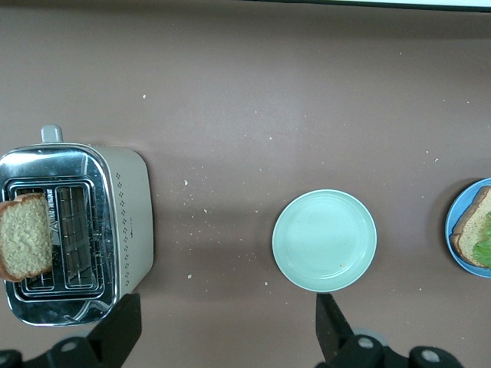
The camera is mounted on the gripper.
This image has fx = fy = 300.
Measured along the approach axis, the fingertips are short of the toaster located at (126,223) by 267 mm.
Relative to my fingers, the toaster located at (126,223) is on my left.
